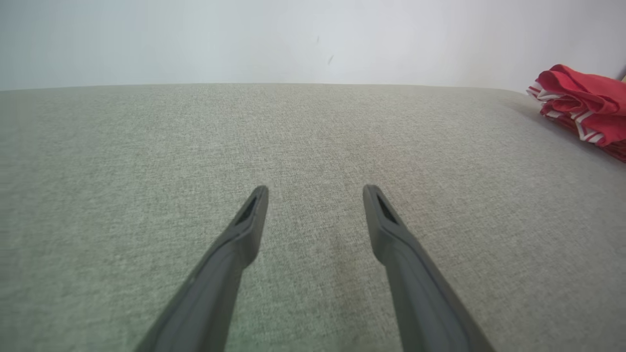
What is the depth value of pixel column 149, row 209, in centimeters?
Roughly 12.2 cm.
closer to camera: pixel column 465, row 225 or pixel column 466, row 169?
Pixel column 465, row 225.
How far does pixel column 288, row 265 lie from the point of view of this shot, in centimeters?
Roughly 11.3 cm.
